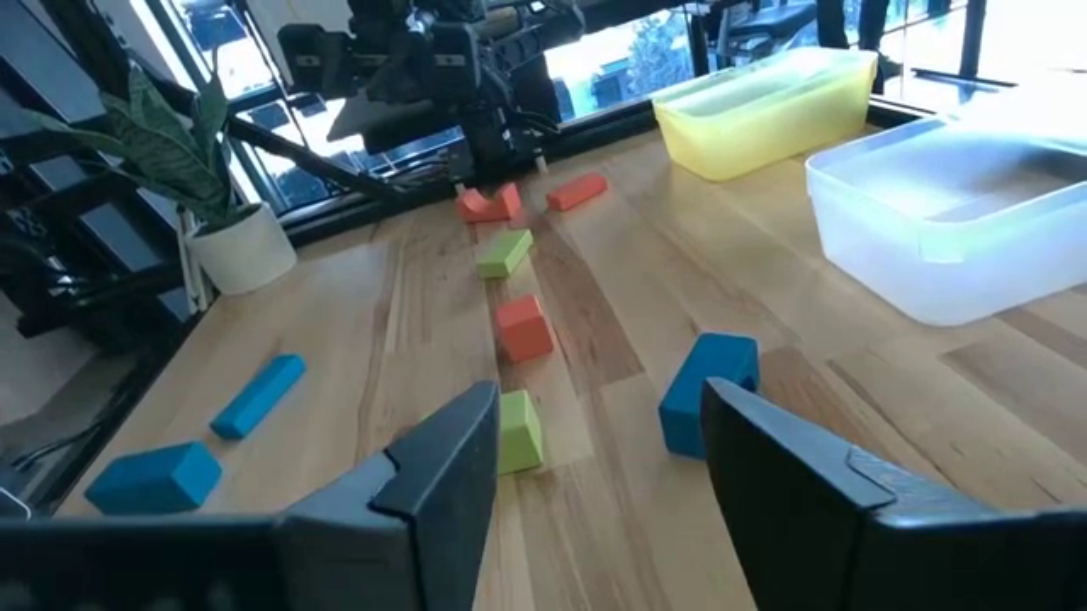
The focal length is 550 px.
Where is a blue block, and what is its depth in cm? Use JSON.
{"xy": [160, 481], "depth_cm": 31.7}
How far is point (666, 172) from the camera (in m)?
0.591
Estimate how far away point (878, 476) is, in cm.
6.6
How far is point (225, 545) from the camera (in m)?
0.035
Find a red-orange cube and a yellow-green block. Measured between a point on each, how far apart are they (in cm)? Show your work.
Red-orange cube: pixel (522, 321), depth ≈ 36.1 cm
Yellow-green block: pixel (522, 433), depth ≈ 28.0 cm
Offset across the image ≈ 5.5 cm
Depth offset = 36.1 - 28.0 = 8.1 cm
Total distance = √(offset across the image² + depth offset²) = √(5.5² + 8.1²) = 9.8 cm
